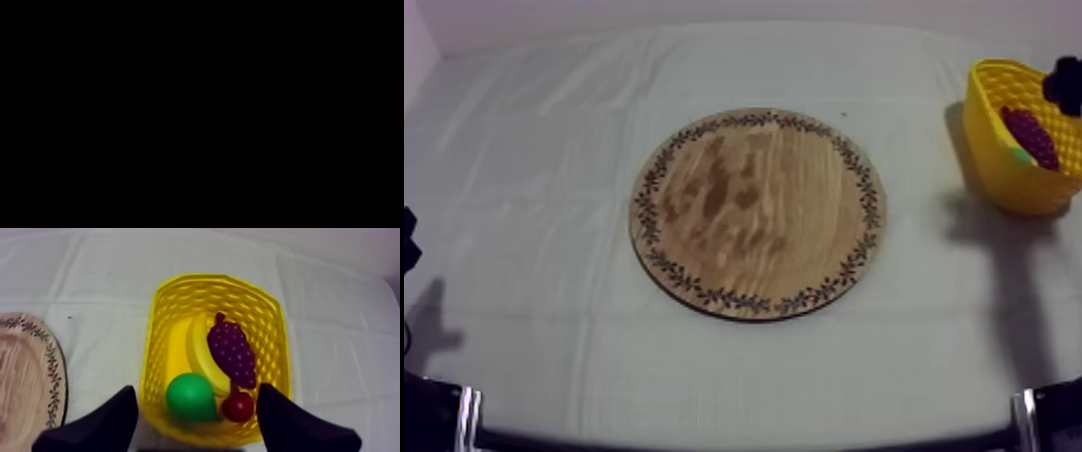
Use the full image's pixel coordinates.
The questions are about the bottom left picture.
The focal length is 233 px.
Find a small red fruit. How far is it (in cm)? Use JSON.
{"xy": [238, 407], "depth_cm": 31.6}
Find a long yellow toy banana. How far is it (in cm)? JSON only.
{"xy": [199, 356], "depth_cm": 33.6}
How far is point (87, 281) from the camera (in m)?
0.39
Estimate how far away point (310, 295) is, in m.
0.47
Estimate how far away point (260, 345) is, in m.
0.36
